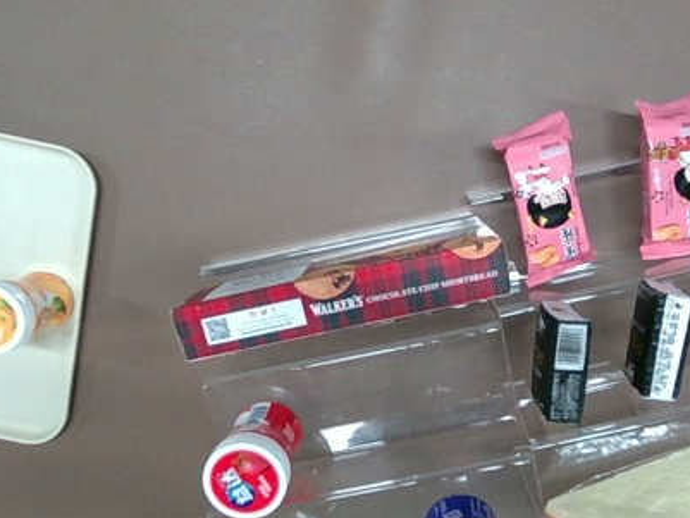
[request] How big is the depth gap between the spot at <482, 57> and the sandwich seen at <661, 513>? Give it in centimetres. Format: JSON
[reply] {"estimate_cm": 17.0}
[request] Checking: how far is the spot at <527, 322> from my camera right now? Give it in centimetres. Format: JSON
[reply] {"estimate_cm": 56.5}
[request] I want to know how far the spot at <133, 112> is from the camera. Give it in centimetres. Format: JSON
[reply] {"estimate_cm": 57.8}
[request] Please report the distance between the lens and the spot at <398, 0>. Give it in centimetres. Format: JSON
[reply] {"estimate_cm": 54.8}
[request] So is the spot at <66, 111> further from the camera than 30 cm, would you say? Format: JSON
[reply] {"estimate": true}
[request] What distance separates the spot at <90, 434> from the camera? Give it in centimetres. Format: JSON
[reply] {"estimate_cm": 61.6}
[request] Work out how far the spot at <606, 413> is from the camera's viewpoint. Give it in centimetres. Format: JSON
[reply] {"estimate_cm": 56.2}
